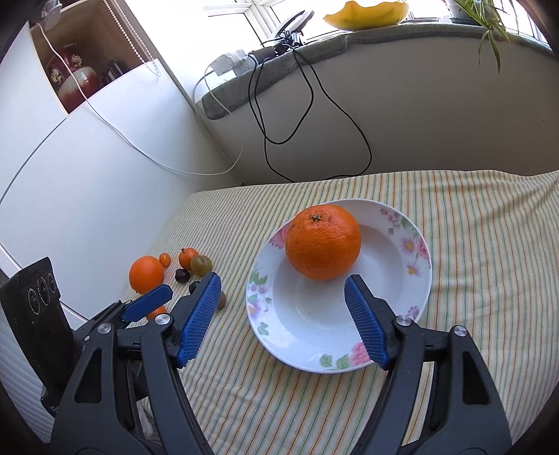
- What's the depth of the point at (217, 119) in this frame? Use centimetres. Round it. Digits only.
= 54
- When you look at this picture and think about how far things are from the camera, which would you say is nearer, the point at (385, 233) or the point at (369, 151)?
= point at (385, 233)
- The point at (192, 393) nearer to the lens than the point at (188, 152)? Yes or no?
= yes
